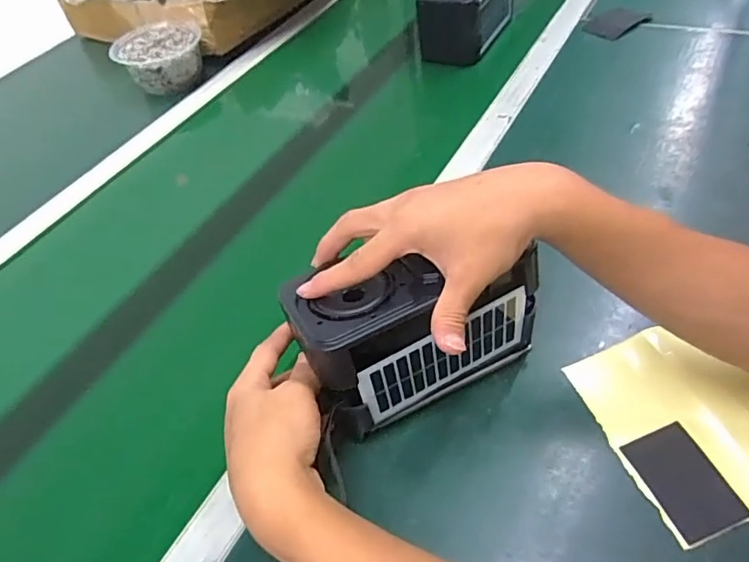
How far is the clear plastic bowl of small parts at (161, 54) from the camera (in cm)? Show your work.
Opposite edges: (109, 58), (202, 58)
Actual span ≈ 14.6 cm
Span in pixels = 202 − 109 = 93 px
Focal length ≈ 530 px
Depth = focal length × actual span / span in pixels = 530 × 14.6 / 93 = 83.2 cm
